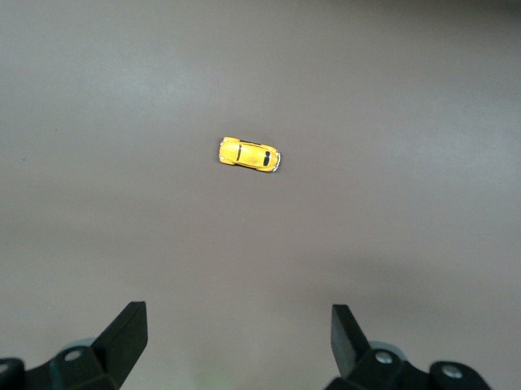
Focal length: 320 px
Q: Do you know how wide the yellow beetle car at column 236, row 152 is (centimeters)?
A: approximately 4.3 centimeters
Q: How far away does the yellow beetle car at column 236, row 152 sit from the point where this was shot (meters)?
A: approximately 0.552 meters
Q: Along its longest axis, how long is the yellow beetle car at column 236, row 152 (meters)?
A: approximately 0.107 meters
